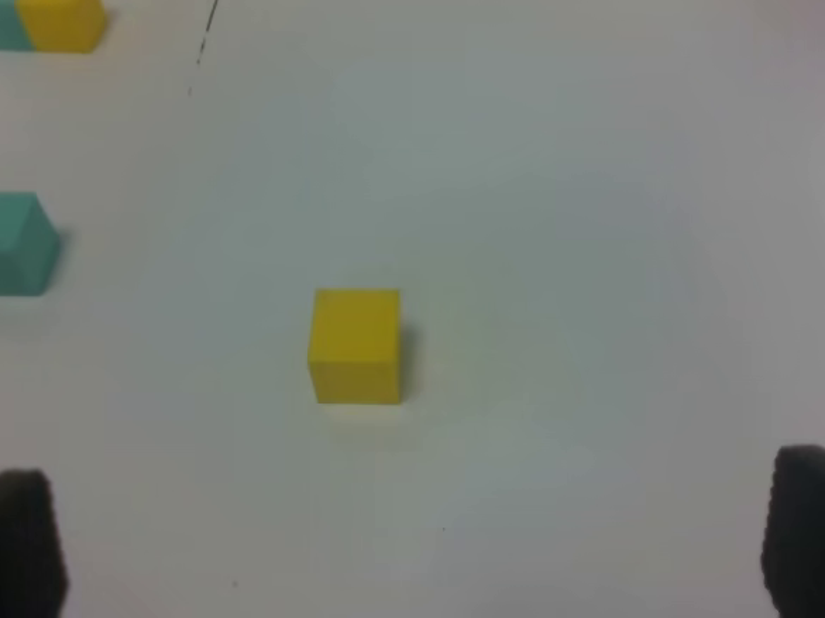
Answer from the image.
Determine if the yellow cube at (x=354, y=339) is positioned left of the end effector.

yep

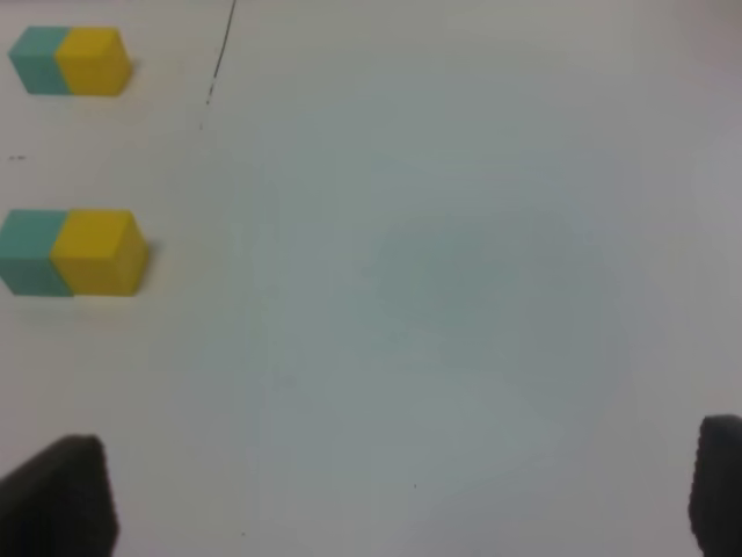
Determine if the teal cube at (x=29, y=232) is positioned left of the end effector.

yep

